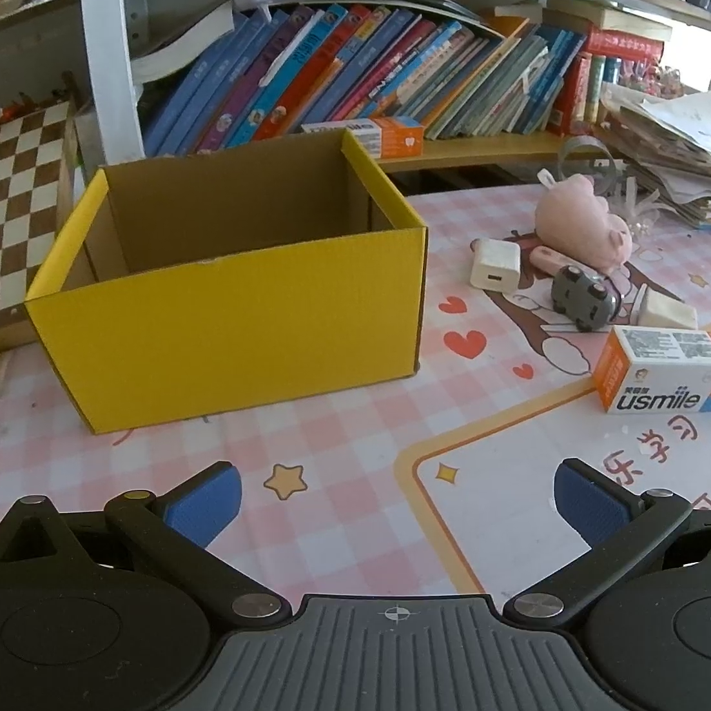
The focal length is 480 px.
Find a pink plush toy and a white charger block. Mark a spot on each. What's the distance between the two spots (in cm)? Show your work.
Pink plush toy: at (575, 222), depth: about 45.0 cm
White charger block: at (496, 259), depth: about 42.7 cm
Gap in the image plane: about 10.0 cm
Depth gap = 45.0 - 42.7 = 2.3 cm
Distance = sqrt(gap in the image plane^2 + depth gap^2) = sqrt(10.0^2 + 2.3^2) = 10.3 cm
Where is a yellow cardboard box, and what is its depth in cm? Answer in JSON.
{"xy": [256, 274], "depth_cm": 25.1}
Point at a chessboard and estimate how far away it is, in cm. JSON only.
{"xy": [12, 201], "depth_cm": 34.2}
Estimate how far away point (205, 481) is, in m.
0.116
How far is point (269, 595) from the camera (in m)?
0.063
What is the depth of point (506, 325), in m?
0.400
